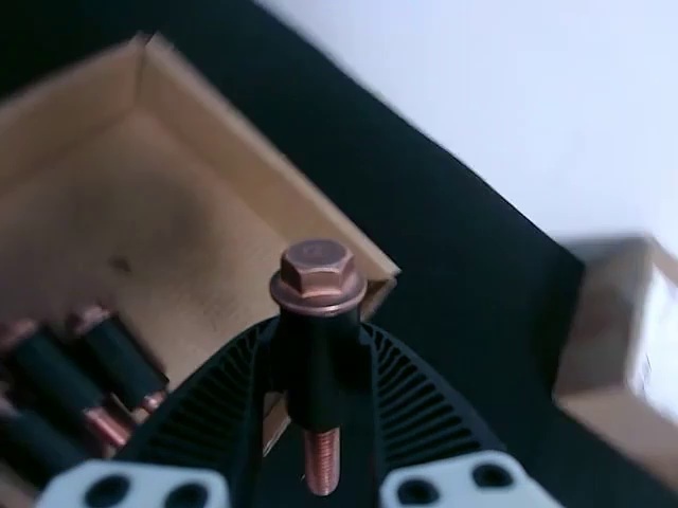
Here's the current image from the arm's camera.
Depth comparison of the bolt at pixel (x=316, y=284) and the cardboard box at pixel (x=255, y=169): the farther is the cardboard box.
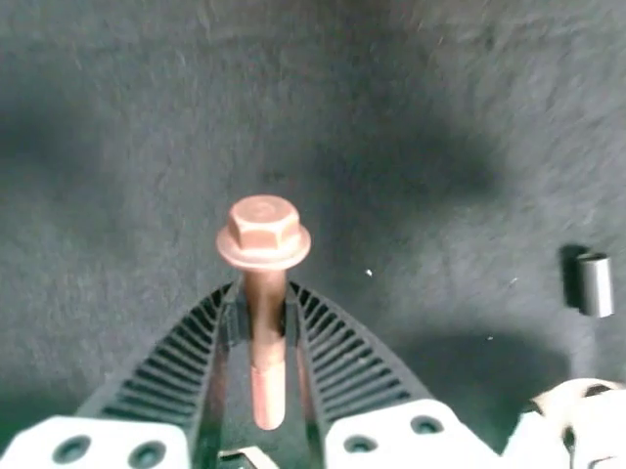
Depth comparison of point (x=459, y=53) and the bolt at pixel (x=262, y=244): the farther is point (x=459, y=53).
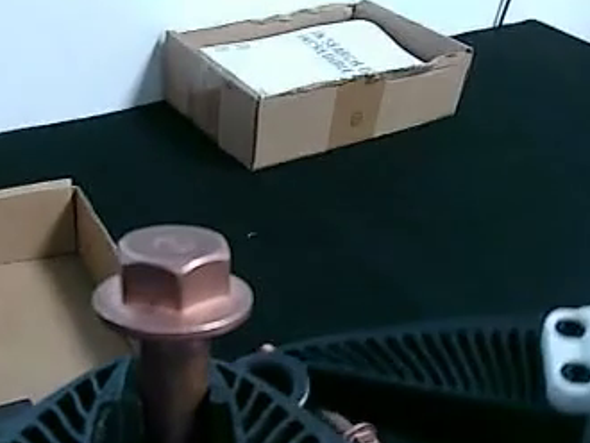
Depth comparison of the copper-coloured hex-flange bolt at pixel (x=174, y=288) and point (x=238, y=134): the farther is point (x=238, y=134).
